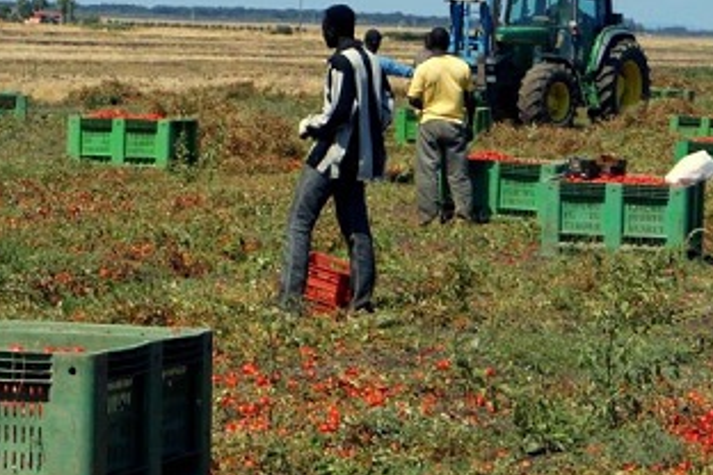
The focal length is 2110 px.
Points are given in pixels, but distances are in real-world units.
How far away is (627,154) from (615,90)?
22.0 feet

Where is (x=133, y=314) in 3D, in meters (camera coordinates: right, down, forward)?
(-1.38, 0.47, 13.07)

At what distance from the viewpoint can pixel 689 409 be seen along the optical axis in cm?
1061

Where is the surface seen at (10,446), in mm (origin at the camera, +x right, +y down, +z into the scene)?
(-1267, 765, 7746)

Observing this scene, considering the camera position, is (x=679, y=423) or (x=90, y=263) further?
(x=90, y=263)

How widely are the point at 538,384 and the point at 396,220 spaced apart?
8125 millimetres

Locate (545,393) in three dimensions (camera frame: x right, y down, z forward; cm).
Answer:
(100, 83, 1118)

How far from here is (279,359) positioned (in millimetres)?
12026

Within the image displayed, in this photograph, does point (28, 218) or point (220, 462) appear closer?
point (220, 462)

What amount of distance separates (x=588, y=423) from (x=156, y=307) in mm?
3928

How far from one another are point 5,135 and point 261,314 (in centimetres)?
1650

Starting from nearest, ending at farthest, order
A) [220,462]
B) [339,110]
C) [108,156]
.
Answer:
[220,462] → [339,110] → [108,156]

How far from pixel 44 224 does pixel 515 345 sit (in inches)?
259

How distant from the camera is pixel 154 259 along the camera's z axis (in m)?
16.1

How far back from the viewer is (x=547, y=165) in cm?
1852

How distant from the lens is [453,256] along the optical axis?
16690 mm

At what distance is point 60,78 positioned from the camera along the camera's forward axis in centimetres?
5690

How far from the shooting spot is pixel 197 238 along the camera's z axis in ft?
56.1

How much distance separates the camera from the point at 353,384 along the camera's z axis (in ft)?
36.8

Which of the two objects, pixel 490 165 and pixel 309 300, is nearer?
pixel 309 300

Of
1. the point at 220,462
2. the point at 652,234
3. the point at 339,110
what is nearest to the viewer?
the point at 220,462

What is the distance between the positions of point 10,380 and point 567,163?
36.0 feet

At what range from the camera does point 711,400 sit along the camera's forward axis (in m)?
10.9
